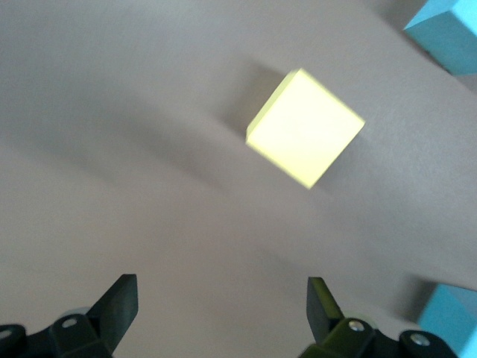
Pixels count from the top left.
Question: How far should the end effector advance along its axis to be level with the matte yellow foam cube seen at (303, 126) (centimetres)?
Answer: 4.8 cm or so.

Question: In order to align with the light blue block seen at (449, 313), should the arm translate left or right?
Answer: Should be right.

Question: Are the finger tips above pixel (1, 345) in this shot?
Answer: Yes.

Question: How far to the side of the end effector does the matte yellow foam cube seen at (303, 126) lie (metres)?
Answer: Roughly 0.055 m right for the matte yellow foam cube seen at (303, 126).

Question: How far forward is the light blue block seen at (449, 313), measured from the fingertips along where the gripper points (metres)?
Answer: About 0.120 m.

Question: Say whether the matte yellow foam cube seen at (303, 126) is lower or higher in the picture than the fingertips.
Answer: In the picture, the matte yellow foam cube seen at (303, 126) appears higher than the fingertips.

